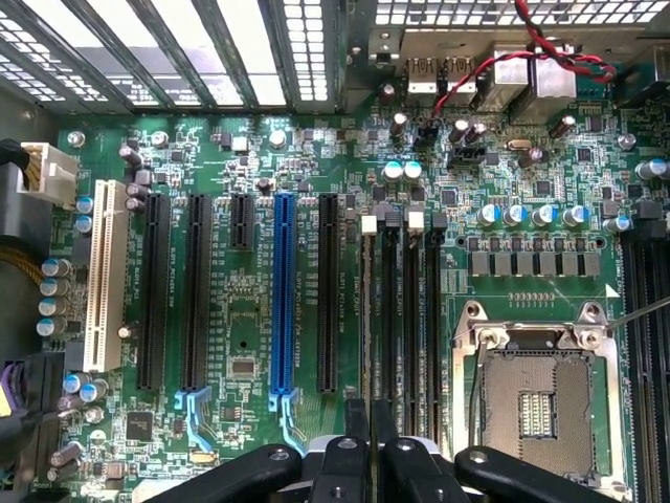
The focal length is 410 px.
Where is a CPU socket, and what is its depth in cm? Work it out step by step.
Pixel: (539, 398)
Opposite edges: (452, 399), (620, 400)
Span in the image = sqrt((620 - 452)^2 + (400 - 399)^2) = 168 px
True span: about 7.7 cm
Distance = focal length * true span / span in the image = 410 * 7.7 / 168 = 18.8 cm
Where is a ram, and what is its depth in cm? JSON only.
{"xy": [366, 315], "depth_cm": 19.3}
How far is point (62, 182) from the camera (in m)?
0.189
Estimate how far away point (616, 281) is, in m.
0.194
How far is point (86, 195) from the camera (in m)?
0.200
